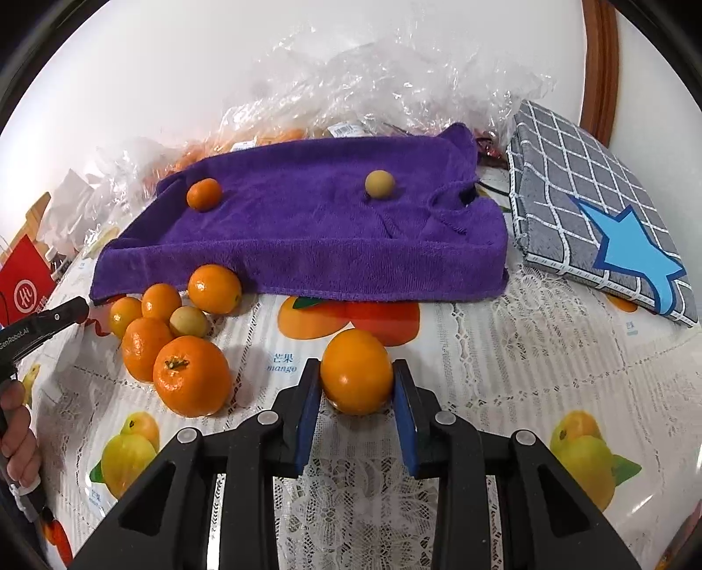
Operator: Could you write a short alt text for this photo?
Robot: A black two-fingered gripper holds an orange fruit in front of a purple towel and a group of other round fruits.
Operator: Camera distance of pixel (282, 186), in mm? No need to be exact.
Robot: 266 millimetres
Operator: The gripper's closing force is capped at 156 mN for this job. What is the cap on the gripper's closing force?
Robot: 156 mN
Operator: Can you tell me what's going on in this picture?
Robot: A gripper is closed around an orange fruit on a table, with more fruit nearby, a purple towel behind it, and a folded grey cloth with a blue star to the right.
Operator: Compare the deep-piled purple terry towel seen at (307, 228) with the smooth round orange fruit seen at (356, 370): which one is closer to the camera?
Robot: the smooth round orange fruit
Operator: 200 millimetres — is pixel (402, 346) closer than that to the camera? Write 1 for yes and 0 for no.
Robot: 1
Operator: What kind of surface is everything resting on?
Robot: Everything is on a table covered with a white, lace-patterned cloth printed with colourful fruit.
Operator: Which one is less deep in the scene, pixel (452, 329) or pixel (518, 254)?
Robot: pixel (452, 329)
